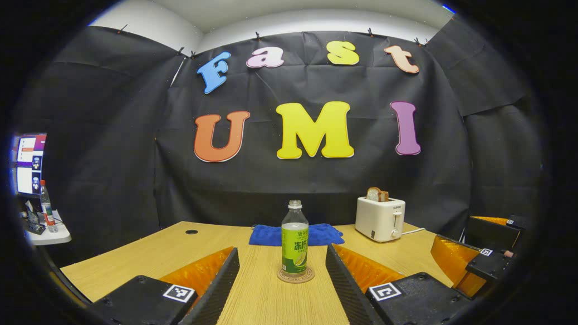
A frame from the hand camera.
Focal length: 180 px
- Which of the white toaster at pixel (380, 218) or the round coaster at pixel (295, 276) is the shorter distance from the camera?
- In the depth comparison of the white toaster at pixel (380, 218) and the round coaster at pixel (295, 276), the closer one is the round coaster.
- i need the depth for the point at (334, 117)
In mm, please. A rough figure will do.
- From where the picture was taken, the point at (334, 117) is about 758 mm away.
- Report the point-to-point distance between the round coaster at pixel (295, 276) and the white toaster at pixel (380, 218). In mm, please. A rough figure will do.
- A string stretched from the round coaster at pixel (295, 276) to the white toaster at pixel (380, 218) would measure 342 mm.
